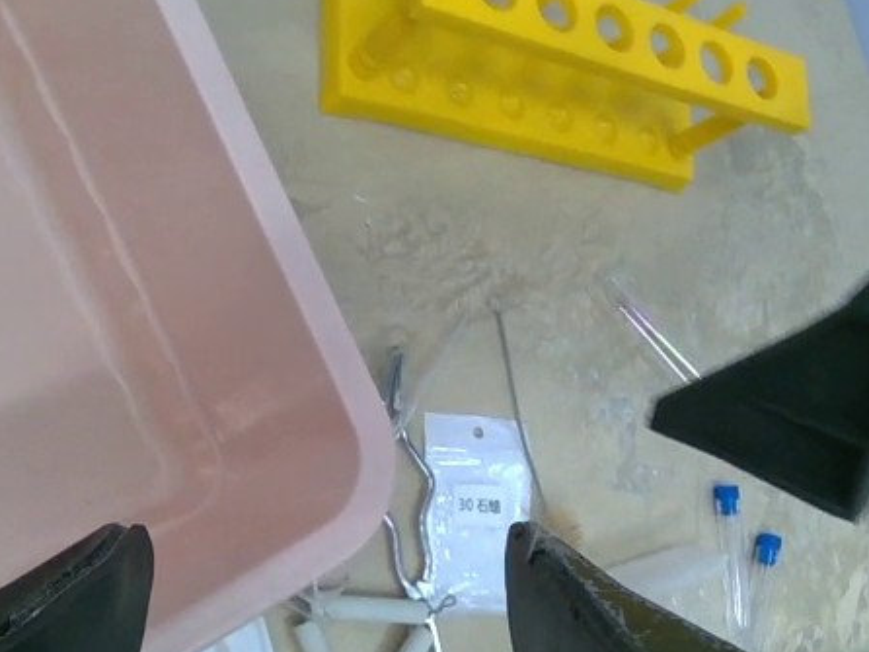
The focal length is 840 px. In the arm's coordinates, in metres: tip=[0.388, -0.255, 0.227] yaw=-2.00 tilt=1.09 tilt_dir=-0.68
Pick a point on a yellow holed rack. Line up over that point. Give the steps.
Yellow holed rack: at (657, 82)
Going straight down, the gripper lands at: (118, 559)
Gap right in the image ≈ 0.206 m
Gap up in the image ≈ 0.211 m
Image right, in the arm's axes = (cos(yaw), sin(yaw)) = (cos(-2.00), sin(-2.00)) = (-0.416, -0.909)
Image up, in the arm's axes = (-sin(yaw), cos(yaw)) = (0.909, -0.416)
Move = gap right * image right + gap up * image up = 0.206 * (-0.416, -0.909) + 0.211 * (0.909, -0.416) = (0.106, -0.275) m
New position = tip + move = (0.388, -0.255) + (0.106, -0.275) = (0.494, -0.530) m
Length of the move = sqrt(0.106^2 + (-0.275)^2) = 0.295 m
Lined up already (within 0.02 m)? 0.295 >= 0.02, so no
